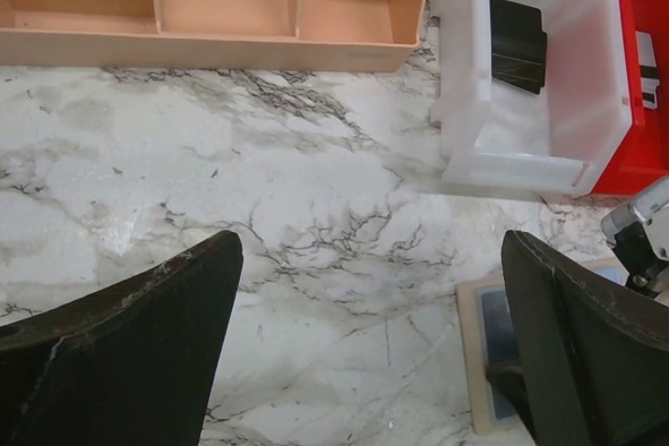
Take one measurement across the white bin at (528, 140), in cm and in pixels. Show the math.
Real span: about 13.1 cm
Edges: (439, 53), (623, 53)
Apparent span = 623 - 439 = 184 px
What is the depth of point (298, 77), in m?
0.346
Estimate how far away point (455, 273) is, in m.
0.353
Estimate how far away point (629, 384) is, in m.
0.072
